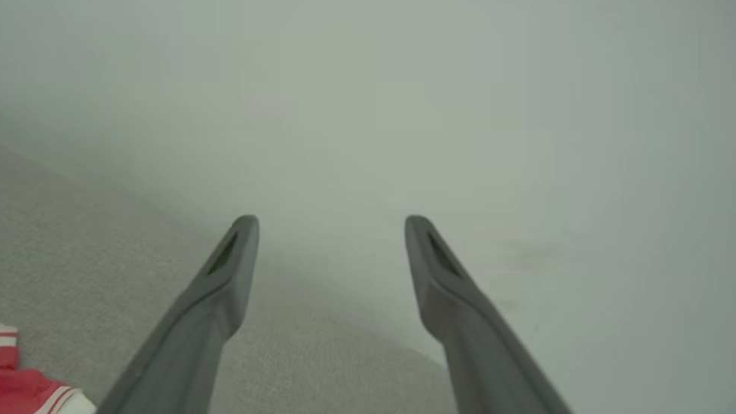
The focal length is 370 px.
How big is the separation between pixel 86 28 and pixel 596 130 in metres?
0.70

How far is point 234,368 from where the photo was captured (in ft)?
1.00

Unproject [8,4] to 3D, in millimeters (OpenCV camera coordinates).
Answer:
(-537, -306, 468)

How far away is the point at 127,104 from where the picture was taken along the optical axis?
517 millimetres

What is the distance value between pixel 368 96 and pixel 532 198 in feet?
0.86

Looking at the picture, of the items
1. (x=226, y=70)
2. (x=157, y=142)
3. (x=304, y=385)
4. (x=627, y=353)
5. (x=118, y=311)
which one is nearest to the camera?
(x=118, y=311)

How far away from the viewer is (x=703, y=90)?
45.0 centimetres

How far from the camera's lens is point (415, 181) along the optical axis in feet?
1.73

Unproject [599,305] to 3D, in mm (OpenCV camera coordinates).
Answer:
(348, 149, 586)

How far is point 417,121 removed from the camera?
19.38 inches

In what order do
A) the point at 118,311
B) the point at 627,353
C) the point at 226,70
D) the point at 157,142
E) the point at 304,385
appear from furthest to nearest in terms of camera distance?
the point at 627,353
the point at 157,142
the point at 226,70
the point at 304,385
the point at 118,311

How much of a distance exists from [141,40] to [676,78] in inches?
26.73

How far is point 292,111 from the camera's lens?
501mm

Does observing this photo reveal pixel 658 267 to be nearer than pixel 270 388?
No

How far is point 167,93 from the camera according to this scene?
50.5 centimetres

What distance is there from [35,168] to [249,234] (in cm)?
45.6

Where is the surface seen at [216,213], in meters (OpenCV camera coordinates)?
(-0.250, 0.011, 0.584)

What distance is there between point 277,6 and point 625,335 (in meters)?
0.70

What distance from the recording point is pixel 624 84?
455 mm

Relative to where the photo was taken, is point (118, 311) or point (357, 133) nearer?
point (118, 311)

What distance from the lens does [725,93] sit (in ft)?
1.47

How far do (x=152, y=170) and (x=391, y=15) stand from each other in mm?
432

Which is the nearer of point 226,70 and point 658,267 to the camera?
point 226,70
